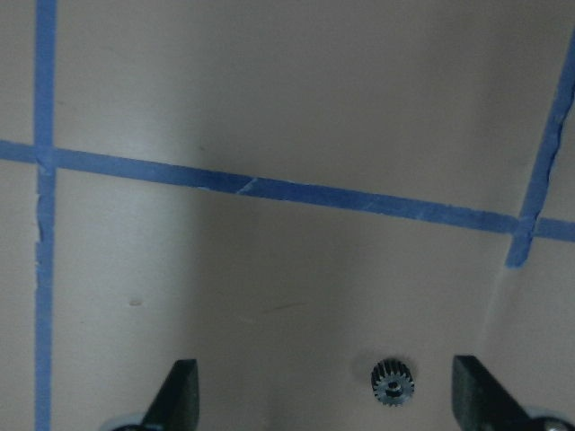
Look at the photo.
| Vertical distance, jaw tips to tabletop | 6.1 centimeters |
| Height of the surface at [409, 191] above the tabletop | 0.0 centimeters |
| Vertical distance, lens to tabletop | 20.4 centimeters |
